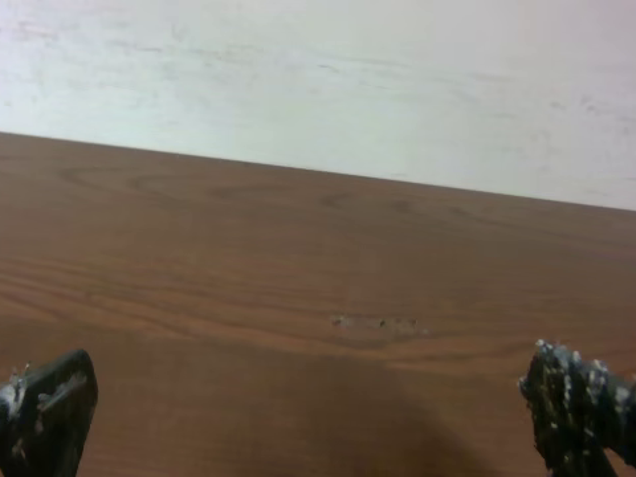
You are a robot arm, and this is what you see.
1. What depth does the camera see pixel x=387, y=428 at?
27.8 centimeters
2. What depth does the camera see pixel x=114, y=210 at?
46.2 centimeters
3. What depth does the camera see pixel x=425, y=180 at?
58.8 centimeters
